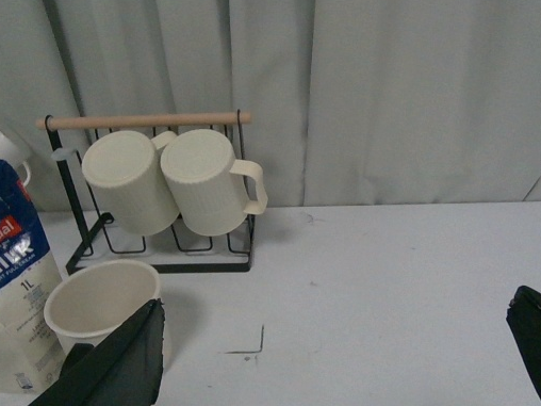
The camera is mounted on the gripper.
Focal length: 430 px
Between the cup at (101, 298) and the spot at pixel (428, 106), the one that lies farther from the camera is the spot at pixel (428, 106).
From the lens, the spot at pixel (252, 271) is about 527 mm away.
The Euclidean distance from the cup at (101, 298) to the spot at pixel (334, 259) measures 275 mm.
The distance from the camera to the spot at pixel (473, 399) is 361 mm.
